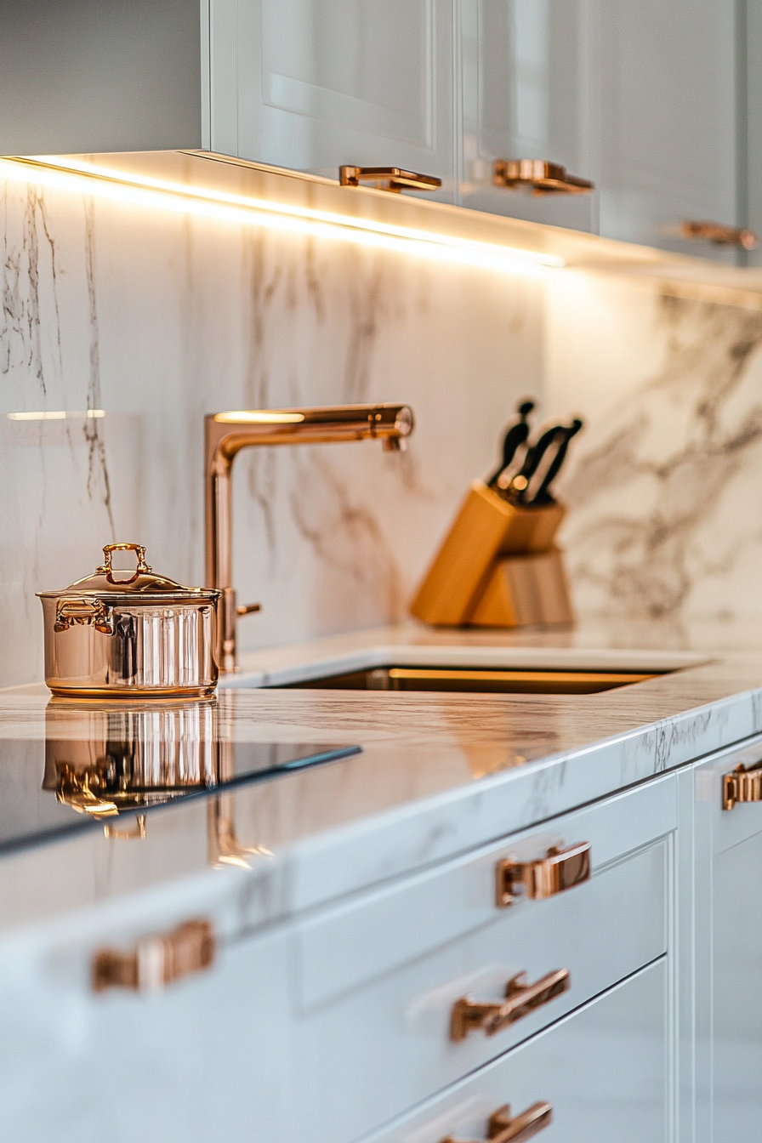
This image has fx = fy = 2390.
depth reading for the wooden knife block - 3.3 m.
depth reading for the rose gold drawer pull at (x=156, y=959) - 1.7 m.
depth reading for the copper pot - 2.4 m.
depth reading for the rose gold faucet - 2.7 m.
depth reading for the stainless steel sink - 2.9 m.
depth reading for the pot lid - 2.4 m.
